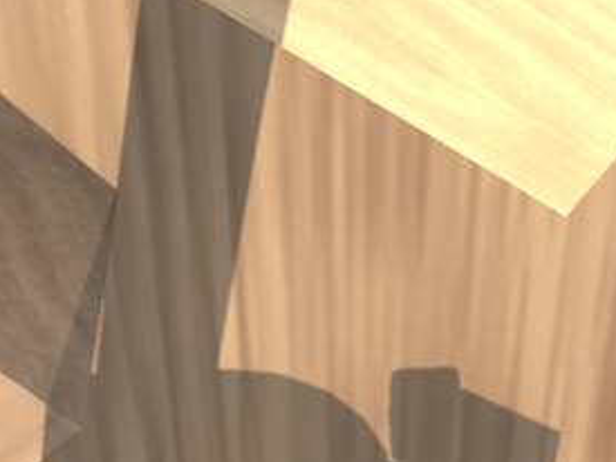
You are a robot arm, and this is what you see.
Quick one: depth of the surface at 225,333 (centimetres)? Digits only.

16.8

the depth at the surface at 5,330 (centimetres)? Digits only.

11.1

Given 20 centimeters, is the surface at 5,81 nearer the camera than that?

Yes

